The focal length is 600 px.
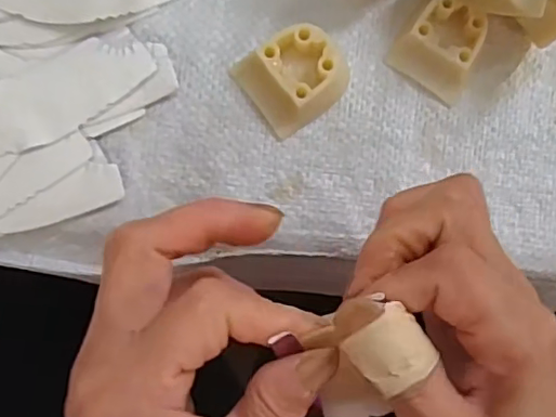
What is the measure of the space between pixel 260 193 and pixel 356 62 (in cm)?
7.5

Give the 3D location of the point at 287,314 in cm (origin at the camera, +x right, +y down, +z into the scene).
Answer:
(0.3, 3.2, 18.1)

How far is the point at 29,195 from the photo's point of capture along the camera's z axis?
0.259 meters

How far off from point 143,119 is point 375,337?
0.153 meters

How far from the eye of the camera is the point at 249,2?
0.281m

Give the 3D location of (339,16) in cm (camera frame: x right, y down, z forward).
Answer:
(2.9, -8.6, 28.2)

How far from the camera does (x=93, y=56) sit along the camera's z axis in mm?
265

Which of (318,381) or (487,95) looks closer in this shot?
(318,381)

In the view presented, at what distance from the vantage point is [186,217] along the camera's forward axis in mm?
191

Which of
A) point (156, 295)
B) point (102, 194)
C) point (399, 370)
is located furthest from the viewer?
point (102, 194)

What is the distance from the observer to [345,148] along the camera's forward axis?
0.897 ft

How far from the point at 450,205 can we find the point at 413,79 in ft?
0.375

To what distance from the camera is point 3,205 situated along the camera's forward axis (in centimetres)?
25.8

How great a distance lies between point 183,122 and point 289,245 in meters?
0.069

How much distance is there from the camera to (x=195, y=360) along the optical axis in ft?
0.555

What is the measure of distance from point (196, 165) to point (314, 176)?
0.051m

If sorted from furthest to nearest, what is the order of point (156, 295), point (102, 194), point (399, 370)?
point (102, 194)
point (156, 295)
point (399, 370)

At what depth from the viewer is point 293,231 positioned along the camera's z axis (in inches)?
10.55

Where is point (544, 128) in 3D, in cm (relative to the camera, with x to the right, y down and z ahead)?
(12.8, -3.8, 27.9)

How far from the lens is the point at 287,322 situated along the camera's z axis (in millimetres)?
180

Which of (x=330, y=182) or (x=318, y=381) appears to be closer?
(x=318, y=381)

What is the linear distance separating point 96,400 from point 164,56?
0.159m
